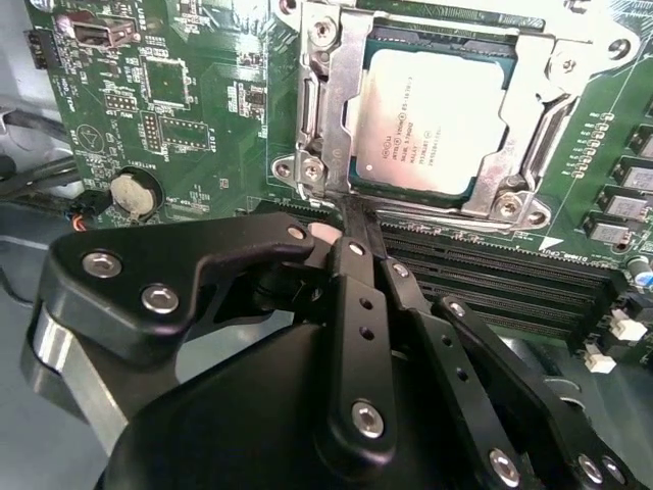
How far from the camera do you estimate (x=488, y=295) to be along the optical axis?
0.551 ft

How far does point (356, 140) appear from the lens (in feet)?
0.446

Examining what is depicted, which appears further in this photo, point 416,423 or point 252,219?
point 252,219

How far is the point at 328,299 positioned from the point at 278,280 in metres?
0.017

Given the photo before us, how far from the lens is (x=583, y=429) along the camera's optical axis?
0.089 metres

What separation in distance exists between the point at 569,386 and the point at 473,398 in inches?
4.63

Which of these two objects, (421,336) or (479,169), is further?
(479,169)

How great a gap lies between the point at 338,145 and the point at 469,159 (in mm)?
44

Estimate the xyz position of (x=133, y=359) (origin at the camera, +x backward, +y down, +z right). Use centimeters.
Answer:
(-6.7, 2.0, -3.2)

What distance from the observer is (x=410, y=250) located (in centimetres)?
16.4

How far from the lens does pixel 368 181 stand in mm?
144

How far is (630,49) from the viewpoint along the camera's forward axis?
11.0cm

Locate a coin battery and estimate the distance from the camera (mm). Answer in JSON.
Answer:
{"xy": [134, 193], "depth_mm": 173}

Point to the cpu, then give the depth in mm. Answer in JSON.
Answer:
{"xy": [434, 113], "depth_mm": 125}

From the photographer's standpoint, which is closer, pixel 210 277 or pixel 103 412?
pixel 103 412

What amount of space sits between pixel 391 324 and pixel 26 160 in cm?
21.0

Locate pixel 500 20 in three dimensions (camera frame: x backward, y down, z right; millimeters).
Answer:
(-111, -61, 49)

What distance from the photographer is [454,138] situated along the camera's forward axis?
12.8cm

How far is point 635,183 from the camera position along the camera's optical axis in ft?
0.407
